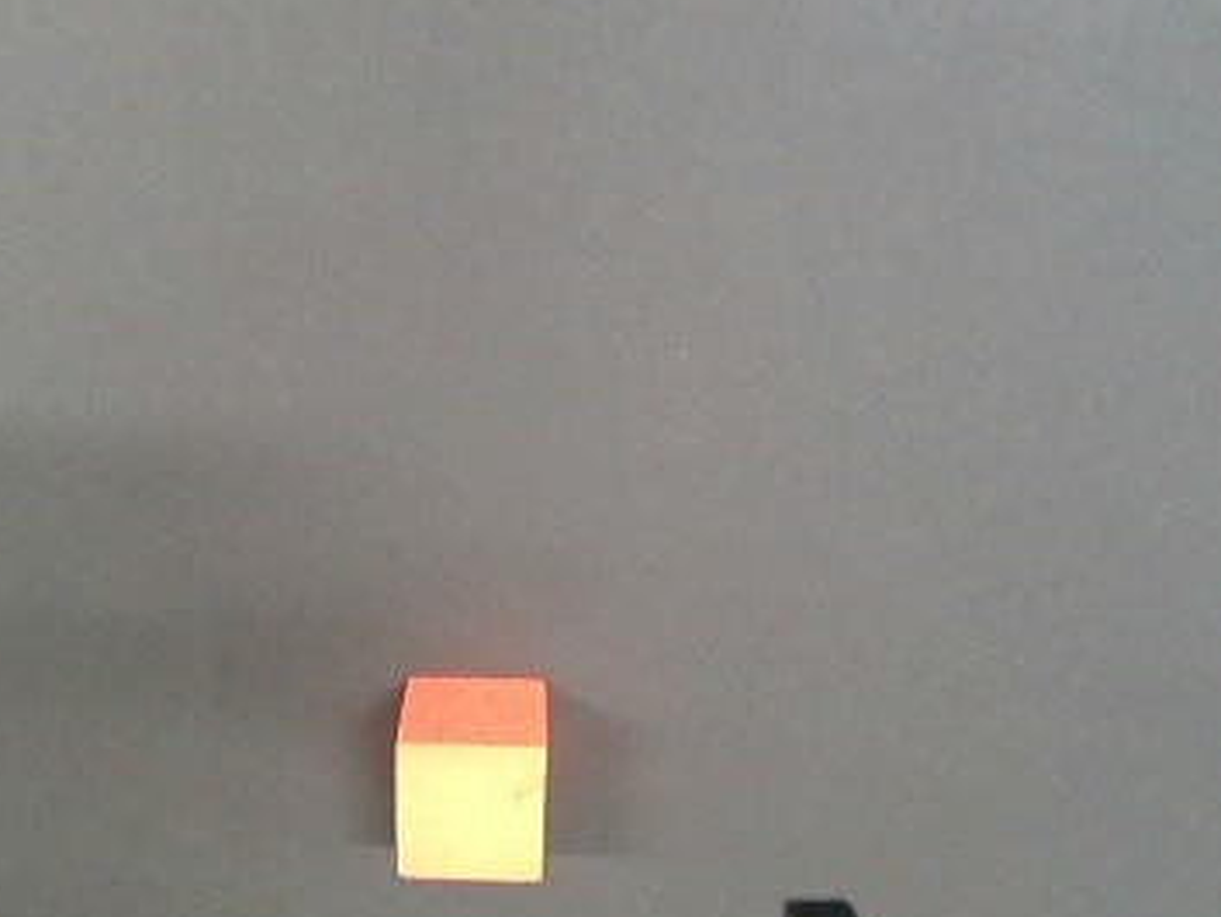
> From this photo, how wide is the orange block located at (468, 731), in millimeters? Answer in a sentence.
The real-world width of the orange block located at (468, 731) is close to 59 millimeters.
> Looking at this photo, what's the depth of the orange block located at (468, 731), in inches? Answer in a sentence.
Along the camera's viewing axis, the orange block located at (468, 731) is 21.4 inches out.
